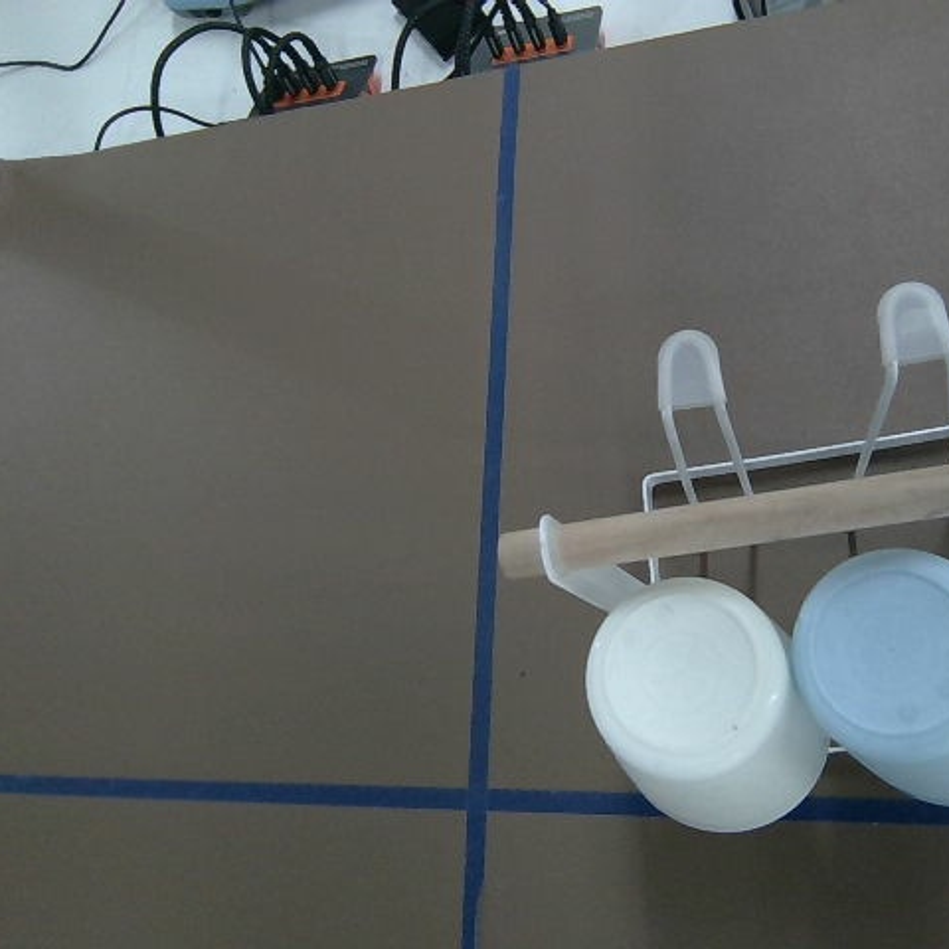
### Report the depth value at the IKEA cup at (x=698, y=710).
24.5 centimeters

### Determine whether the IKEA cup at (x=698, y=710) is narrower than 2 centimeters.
No

